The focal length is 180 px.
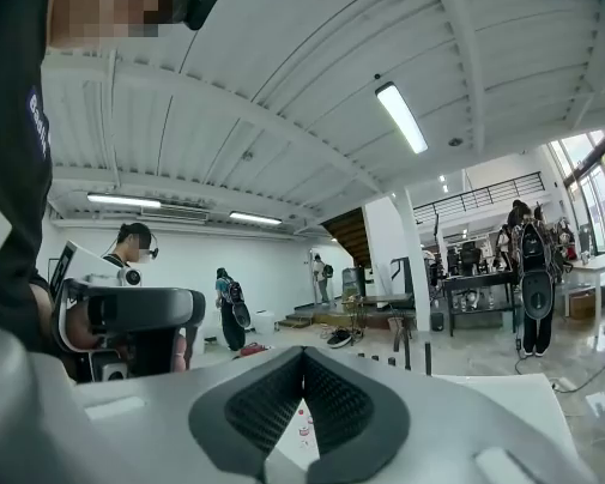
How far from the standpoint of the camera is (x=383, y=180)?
135.76 inches

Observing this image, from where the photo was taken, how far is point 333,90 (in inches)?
61.58

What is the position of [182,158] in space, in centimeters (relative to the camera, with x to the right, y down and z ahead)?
(-164.2, -117.2, 217.2)

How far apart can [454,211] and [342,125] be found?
311.45 inches

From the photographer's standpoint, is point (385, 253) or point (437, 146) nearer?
point (437, 146)

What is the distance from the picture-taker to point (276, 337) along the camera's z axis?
382.5 centimetres

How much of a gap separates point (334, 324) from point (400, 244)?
9.352ft

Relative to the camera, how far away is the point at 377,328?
10.740 ft

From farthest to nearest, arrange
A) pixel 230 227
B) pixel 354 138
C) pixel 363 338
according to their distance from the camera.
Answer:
pixel 230 227 → pixel 363 338 → pixel 354 138

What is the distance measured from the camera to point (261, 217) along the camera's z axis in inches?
153.42

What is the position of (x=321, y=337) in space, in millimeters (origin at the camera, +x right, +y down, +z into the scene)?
(388, 1947, 3405)

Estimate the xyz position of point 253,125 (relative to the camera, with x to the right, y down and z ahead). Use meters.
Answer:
(-0.566, -1.356, 1.906)

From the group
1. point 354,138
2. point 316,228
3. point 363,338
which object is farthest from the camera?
point 316,228

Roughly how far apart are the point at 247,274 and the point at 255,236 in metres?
1.151

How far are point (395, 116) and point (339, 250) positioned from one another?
5998 mm

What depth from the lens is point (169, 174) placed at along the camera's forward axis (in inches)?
94.32

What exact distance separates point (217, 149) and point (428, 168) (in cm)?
346.7

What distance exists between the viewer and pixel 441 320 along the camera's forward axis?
2464 millimetres

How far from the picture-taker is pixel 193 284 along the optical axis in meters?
3.932

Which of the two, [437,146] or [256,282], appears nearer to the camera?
[437,146]

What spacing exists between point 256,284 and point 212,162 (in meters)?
3.529

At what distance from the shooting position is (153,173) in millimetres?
2258

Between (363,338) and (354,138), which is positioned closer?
(354,138)
